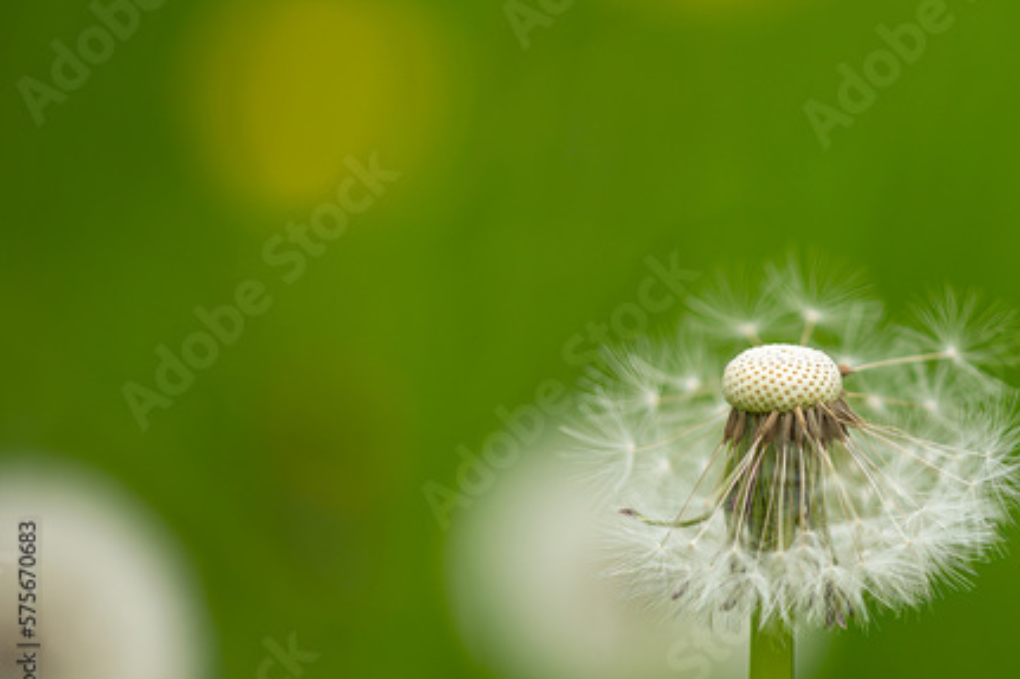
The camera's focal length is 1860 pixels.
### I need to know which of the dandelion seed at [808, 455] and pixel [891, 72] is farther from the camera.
Pixel [891, 72].

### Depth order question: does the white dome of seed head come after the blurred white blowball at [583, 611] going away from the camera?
No.

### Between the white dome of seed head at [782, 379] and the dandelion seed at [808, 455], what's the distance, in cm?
0.8 cm.

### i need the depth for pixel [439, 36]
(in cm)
21.1 cm.

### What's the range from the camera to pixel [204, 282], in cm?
21.3 cm.

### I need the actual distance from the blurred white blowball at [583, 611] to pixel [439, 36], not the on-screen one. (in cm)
6.7 cm.

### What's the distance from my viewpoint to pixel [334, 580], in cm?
21.5 cm.

